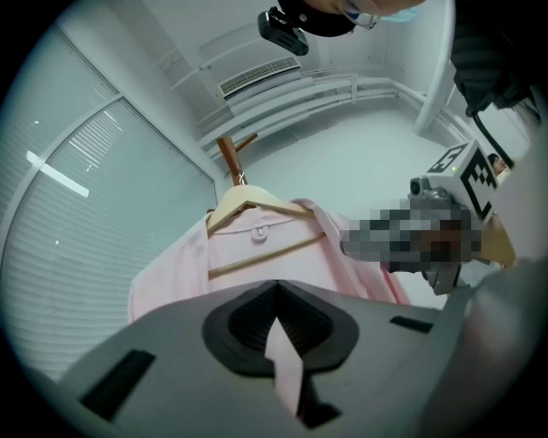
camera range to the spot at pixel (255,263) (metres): 0.202
